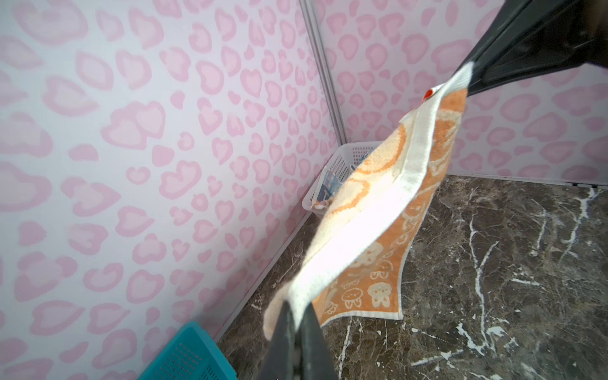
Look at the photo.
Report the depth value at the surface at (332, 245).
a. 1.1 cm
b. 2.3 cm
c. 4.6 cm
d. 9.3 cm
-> d. 9.3 cm
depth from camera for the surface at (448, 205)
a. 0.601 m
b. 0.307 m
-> a. 0.601 m
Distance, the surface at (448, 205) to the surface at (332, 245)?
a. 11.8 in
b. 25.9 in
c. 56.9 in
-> b. 25.9 in
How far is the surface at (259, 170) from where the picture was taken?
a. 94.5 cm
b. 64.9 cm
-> b. 64.9 cm
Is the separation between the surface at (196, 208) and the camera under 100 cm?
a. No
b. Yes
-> b. Yes
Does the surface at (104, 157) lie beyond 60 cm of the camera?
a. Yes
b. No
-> b. No
